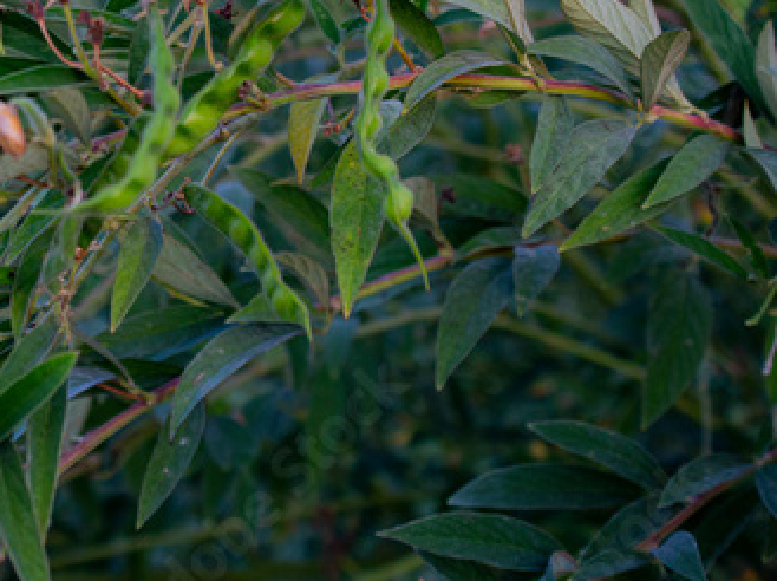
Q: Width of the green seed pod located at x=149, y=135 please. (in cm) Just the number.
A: 1.0
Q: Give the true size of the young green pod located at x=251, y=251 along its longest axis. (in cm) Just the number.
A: 5.4
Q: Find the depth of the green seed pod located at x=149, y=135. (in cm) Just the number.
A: 38.8
